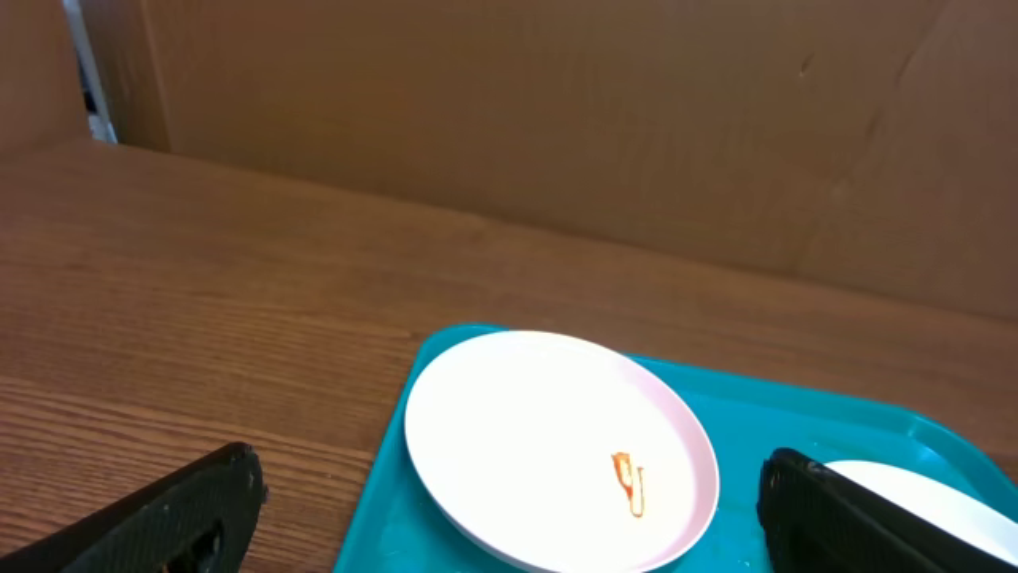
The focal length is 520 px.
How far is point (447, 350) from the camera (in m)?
0.339
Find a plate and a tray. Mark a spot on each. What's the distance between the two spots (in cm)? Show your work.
Plate: at (535, 406), depth ≈ 34.2 cm
Tray: at (757, 414), depth ≈ 37.3 cm
Difference across the image ≈ 16.4 cm
Depth difference = 37.3 - 34.2 = 3.1 cm
Straight-line distance = √(difference across the image² + depth difference²) = √(16.4² + 3.1²) = 16.7 cm
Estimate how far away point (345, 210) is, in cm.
54.7
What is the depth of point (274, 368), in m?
0.336
